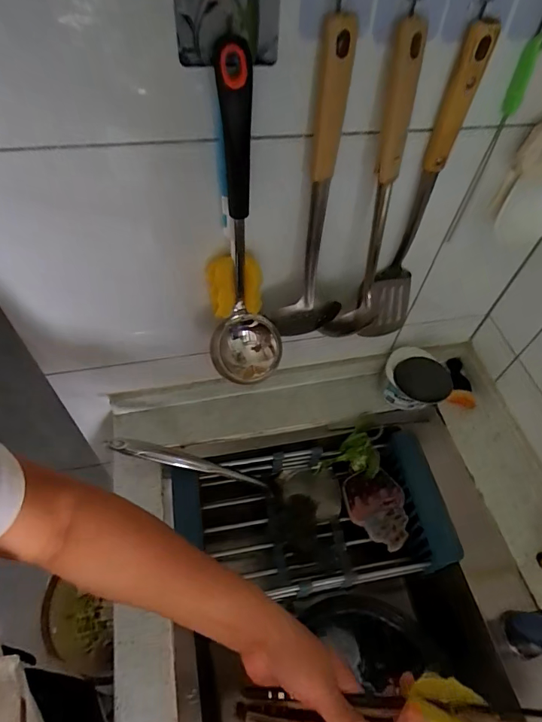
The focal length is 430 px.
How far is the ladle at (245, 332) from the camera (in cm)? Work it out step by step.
Opposite edges: (245, 41), (245, 385)
True size ≈ 33.0 cm
Size in pixels = 385 − 41 = 344 px
Distance = focal length × true size / size in pixels = 430 × 33.0 / 344 = 41.2 cm
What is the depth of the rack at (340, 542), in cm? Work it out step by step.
Opposite edges: (174, 528), (432, 474)
True size ≈ 39.4 cm
Size in pixels = √((432 − 174)² + (528 − 474)²) = 264 px
Distance = focal length × true size / size in pixels = 430 × 39.4 / 264 = 64.2 cm
